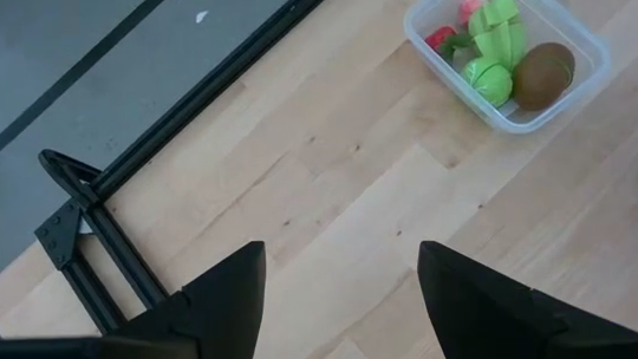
Say the depth of point (357, 333).
A. 73 centimetres B. 146 centimetres C. 37 centimetres D. 18 centimetres
Answer: C. 37 centimetres
Say the depth of point (460, 36).
A. 41 centimetres B. 62 centimetres
Answer: A. 41 centimetres
Say the depth of point (434, 102).
A. 74 centimetres B. 42 centimetres
Answer: B. 42 centimetres
Say the depth of point (390, 92).
A. 43 centimetres B. 14 centimetres C. 25 centimetres D. 8 centimetres
Answer: A. 43 centimetres
Say the depth of point (510, 33).
A. 38 centimetres B. 54 centimetres
Answer: A. 38 centimetres
Say the depth of point (312, 315).
A. 115 centimetres B. 66 centimetres C. 38 centimetres
Answer: C. 38 centimetres
What's the depth to point (379, 285)?
A. 61 centimetres B. 38 centimetres
Answer: B. 38 centimetres
Taking depth into account, what's the distance between point (379, 285) and point (312, 315)?
A. 12 centimetres B. 7 centimetres C. 3 centimetres D. 5 centimetres
Answer: B. 7 centimetres
